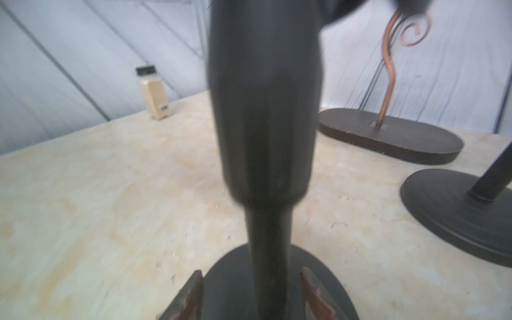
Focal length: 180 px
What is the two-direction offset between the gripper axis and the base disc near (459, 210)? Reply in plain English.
It's 19.9 centimetres to the right and 2.1 centimetres down.

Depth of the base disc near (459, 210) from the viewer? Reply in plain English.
Maybe 17.3 centimetres.

